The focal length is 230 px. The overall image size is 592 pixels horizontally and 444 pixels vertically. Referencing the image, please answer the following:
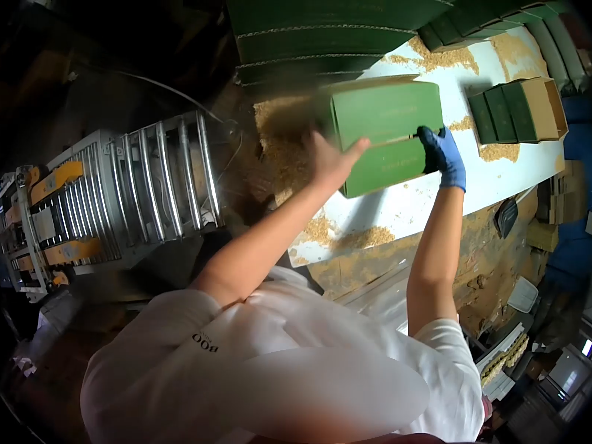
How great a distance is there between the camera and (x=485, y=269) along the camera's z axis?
185.1 centimetres

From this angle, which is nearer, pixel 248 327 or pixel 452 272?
pixel 248 327

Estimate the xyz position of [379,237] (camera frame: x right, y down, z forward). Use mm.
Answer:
(246, 47, 642)

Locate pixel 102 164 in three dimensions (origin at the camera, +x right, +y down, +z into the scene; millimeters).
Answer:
(-668, -194, 550)

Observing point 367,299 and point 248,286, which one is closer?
point 248,286

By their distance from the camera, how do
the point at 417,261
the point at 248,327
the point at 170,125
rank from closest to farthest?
the point at 248,327 → the point at 417,261 → the point at 170,125

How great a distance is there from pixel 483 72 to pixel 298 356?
119.3cm

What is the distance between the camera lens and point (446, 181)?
38.7 centimetres

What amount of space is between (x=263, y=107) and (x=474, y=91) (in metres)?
0.83

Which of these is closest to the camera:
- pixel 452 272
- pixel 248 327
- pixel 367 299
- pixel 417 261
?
pixel 248 327

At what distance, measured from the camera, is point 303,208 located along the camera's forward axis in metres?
0.37

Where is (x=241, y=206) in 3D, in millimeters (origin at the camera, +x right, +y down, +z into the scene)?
(-330, -95, 1344)

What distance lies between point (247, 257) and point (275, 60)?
0.31 metres

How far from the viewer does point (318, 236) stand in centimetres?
62.3

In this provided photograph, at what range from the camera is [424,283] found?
1.161 feet

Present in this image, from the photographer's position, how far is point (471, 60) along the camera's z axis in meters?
0.54

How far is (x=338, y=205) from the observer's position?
2.037 ft

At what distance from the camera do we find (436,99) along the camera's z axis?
0.34 metres

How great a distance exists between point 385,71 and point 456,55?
399mm

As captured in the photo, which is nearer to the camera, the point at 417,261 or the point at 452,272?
the point at 452,272

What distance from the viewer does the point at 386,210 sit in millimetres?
636

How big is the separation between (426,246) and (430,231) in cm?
3.1

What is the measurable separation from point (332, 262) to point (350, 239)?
36.20 inches
